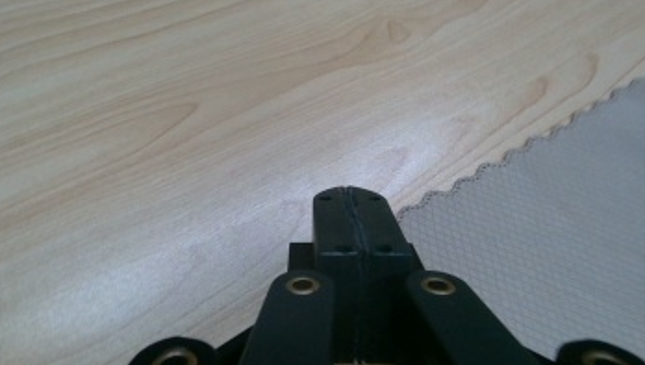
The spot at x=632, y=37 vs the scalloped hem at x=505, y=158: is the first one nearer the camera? nope
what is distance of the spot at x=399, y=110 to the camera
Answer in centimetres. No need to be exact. 18
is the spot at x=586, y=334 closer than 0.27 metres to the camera yep
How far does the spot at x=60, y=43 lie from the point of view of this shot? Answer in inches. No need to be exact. 7
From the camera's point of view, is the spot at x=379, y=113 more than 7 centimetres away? yep
